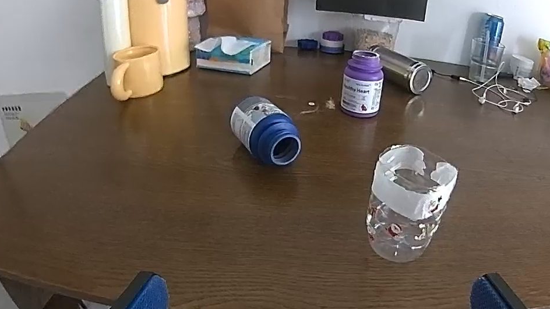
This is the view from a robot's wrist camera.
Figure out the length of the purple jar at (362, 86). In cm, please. Estimated 10.7 centimeters.
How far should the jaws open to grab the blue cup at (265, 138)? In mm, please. Something like 63 millimeters.
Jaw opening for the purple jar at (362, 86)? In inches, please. Maybe 2.5 inches.
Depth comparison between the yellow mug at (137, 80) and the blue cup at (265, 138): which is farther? The yellow mug is farther.
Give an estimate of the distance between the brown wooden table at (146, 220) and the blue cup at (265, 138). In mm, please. roughly 160 millimeters
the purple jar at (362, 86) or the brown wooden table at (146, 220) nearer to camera Pretty sure it's the brown wooden table.
